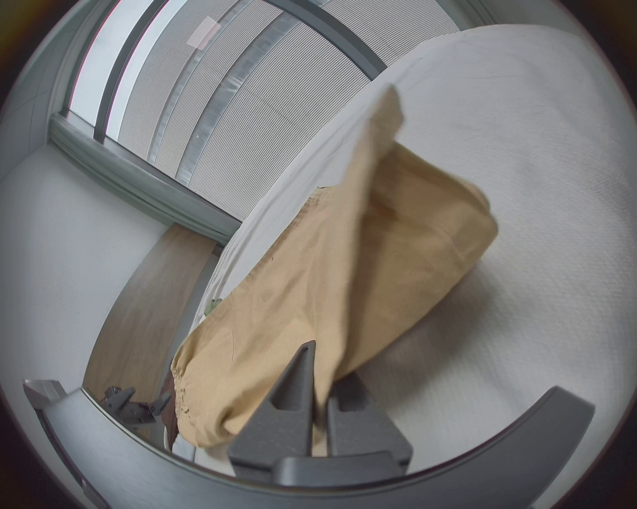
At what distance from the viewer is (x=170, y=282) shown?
33.98 inches

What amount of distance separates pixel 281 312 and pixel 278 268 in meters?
0.07

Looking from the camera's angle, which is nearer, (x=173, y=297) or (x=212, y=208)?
(x=173, y=297)

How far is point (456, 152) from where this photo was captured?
0.09 metres

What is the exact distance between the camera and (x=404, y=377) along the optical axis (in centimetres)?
6.5

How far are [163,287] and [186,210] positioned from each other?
0.56 metres

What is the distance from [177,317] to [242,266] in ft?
2.55

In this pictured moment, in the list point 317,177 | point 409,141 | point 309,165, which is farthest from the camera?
point 309,165

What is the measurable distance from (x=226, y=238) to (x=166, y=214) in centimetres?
51.6

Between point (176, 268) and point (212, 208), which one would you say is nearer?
point (176, 268)

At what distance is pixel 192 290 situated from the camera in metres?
0.95

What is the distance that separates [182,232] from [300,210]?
1.33m

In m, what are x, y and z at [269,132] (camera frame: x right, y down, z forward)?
(-0.265, -0.679, 0.803)

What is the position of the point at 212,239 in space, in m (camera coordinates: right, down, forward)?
(-0.863, -0.132, 1.269)

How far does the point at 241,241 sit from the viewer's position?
0.72 meters

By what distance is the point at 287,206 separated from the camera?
14.35 inches

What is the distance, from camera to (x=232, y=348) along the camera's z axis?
0.19 meters

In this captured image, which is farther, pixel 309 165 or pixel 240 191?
pixel 240 191

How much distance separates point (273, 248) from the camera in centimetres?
27.3

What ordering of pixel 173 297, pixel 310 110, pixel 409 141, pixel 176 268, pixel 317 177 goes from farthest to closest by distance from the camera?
pixel 176 268 → pixel 173 297 → pixel 310 110 → pixel 317 177 → pixel 409 141

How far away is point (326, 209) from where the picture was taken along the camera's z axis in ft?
0.66

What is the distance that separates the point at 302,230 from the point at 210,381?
9.43 inches

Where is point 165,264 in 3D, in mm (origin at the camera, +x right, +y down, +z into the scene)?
(-1001, 58, 896)
